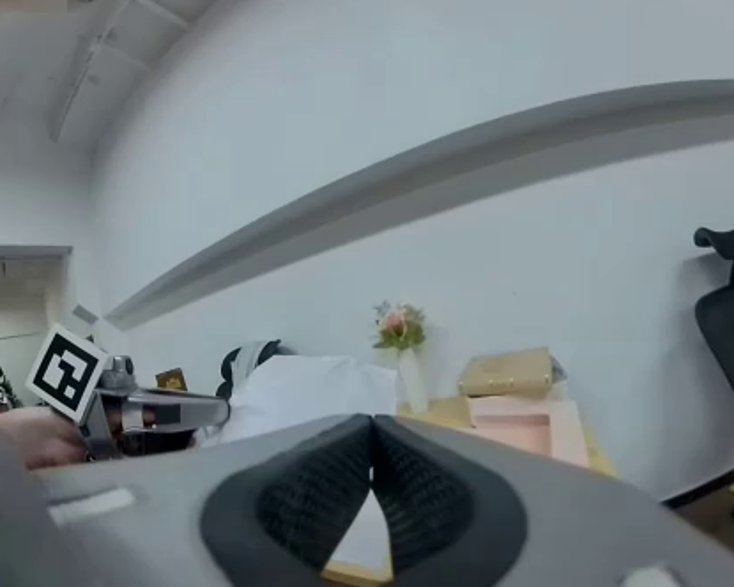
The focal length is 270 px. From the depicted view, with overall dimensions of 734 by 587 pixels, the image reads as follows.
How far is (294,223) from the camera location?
1037 millimetres

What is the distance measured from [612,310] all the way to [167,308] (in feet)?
7.220

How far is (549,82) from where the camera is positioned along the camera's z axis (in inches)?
20.18

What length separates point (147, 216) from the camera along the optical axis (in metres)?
1.265

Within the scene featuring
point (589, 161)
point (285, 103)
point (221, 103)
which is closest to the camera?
point (589, 161)

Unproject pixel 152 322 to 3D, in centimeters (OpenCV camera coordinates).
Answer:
(-150.8, 21.7, 159.2)

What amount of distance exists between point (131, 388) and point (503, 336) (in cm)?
87.3

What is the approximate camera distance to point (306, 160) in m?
0.809

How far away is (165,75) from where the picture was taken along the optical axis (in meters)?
1.221

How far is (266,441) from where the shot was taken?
0.274 feet

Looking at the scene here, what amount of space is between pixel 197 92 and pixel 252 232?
91.3 centimetres

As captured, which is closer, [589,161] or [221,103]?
[589,161]

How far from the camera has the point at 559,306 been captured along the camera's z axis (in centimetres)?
70.4

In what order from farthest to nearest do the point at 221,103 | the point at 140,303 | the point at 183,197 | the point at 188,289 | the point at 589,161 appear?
the point at 140,303 → the point at 188,289 → the point at 183,197 → the point at 221,103 → the point at 589,161

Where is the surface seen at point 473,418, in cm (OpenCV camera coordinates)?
(26.9, 32.0, 62.1)

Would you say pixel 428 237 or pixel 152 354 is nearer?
pixel 428 237

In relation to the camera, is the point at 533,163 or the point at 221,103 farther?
the point at 221,103

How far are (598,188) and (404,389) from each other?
92.3cm

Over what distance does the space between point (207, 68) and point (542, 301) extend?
73.53 inches

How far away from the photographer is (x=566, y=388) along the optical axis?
53.9cm

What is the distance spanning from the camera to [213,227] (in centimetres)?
101.0

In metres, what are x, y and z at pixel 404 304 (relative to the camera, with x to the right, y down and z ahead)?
(0.113, 0.035, 0.805)

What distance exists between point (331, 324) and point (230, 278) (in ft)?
1.948
